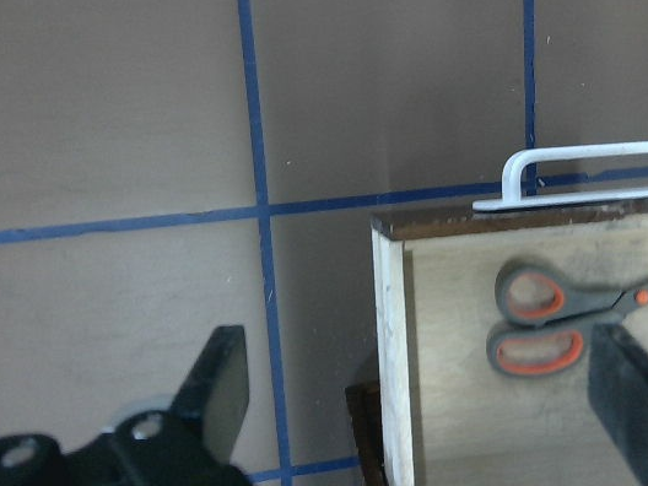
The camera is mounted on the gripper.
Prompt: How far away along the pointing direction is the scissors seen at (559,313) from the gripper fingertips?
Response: 22.5 cm more.

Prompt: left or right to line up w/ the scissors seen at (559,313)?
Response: Easy: right.

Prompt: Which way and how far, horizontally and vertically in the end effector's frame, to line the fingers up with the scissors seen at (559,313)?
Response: It's 10.9 cm to the right and 9.4 cm down in the gripper's frame.

